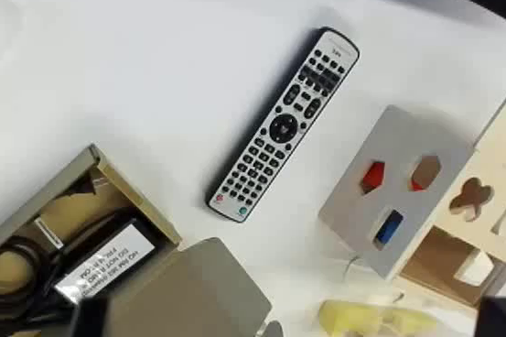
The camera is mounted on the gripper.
Question: How far does the remote extend at its longest?
Answer: It measures roughly 204 mm.

